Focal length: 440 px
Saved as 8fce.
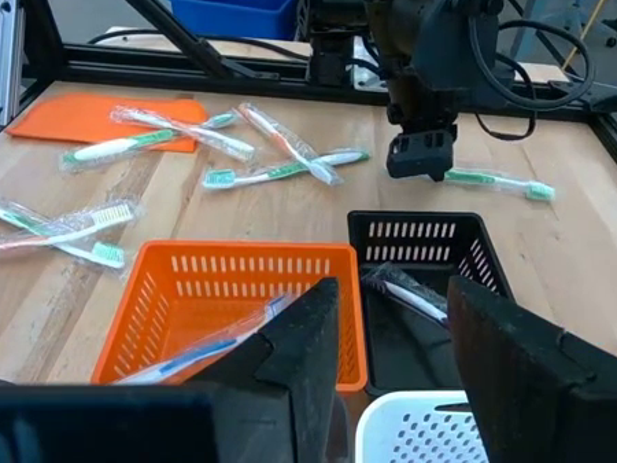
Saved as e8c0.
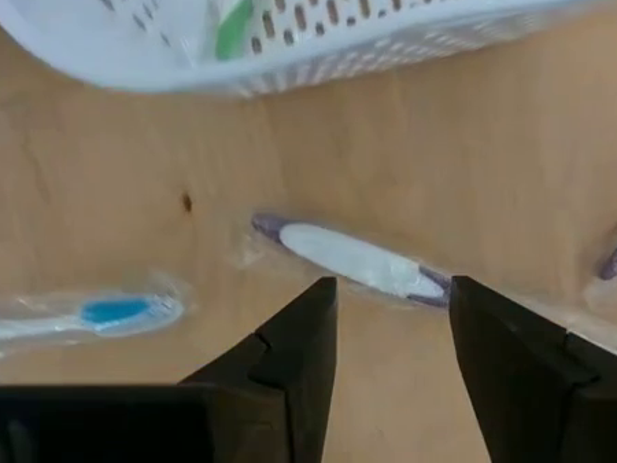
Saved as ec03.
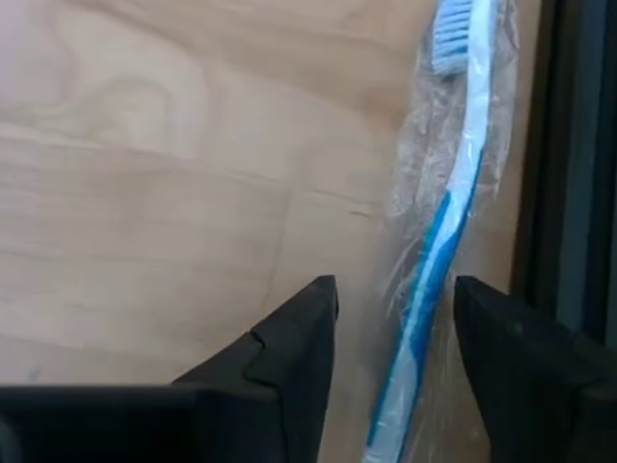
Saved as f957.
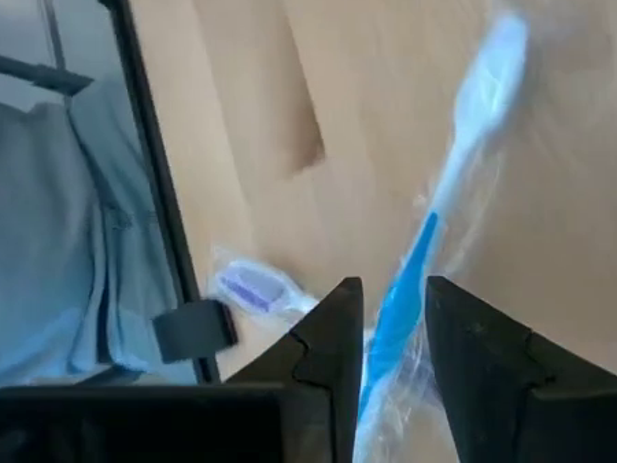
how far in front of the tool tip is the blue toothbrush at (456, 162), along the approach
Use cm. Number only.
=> 3.9
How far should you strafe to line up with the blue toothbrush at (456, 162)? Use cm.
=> right by 2.3
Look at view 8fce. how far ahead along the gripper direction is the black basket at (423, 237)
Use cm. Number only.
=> 25.0
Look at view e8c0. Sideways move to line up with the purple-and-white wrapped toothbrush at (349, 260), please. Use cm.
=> left by 1.0
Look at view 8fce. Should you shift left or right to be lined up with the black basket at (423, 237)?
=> right
